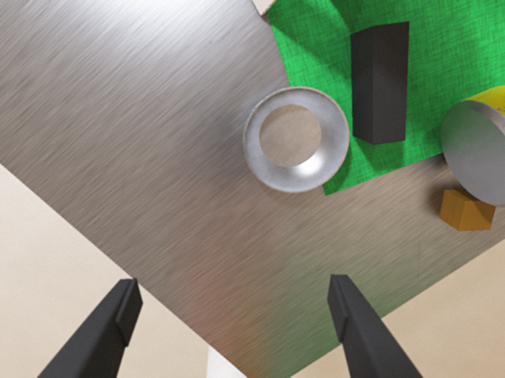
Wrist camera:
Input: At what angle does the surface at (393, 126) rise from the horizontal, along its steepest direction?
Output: 0°
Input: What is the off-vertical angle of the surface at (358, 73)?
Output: 0°
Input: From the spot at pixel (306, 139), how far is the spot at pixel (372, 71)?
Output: 7.3 cm
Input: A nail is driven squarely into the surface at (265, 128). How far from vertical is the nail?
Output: 1°
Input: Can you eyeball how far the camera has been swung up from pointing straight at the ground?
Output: 19°
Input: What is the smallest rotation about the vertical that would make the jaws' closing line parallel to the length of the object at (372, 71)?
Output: 83°
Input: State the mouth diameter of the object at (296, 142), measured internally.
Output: 7.8 cm
